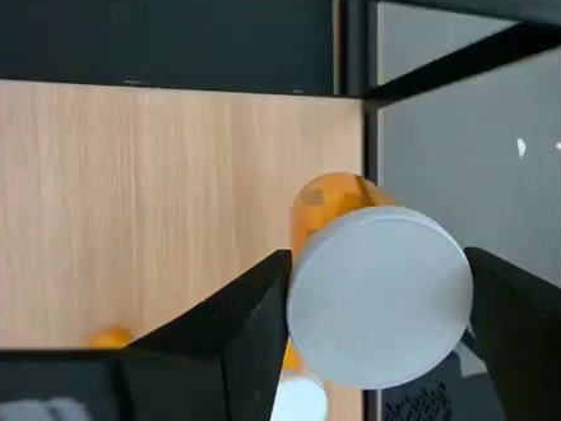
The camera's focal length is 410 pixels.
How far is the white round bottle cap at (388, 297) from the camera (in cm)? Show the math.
Real size ≈ 4.2 cm
Edges: (288, 297), (471, 297)
Size in pixels = 471 - 288 = 183 px
Depth = focal length * real size / size in pixels = 410 * 4.2 / 183 = 9.4 cm
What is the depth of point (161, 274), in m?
0.188
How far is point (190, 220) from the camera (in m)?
0.191
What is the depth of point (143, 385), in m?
0.039
